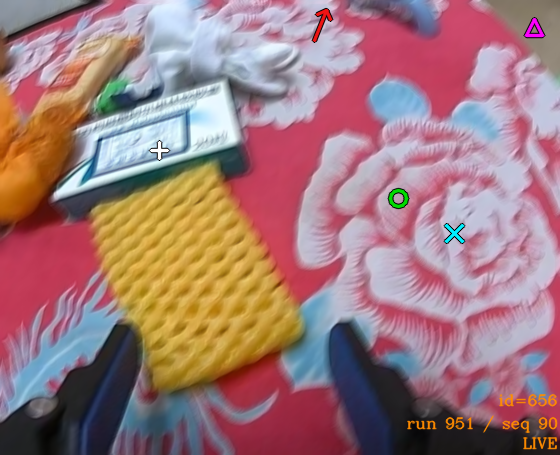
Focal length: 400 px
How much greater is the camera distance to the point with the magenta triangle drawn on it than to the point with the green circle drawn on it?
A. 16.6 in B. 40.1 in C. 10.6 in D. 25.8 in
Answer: B
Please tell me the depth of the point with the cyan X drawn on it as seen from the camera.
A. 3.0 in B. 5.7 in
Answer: B
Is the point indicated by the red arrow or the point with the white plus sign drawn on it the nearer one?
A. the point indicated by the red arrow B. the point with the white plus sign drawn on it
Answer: B
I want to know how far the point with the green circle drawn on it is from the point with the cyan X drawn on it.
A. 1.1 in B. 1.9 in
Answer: A
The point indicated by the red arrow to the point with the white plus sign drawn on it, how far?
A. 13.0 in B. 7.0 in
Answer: B
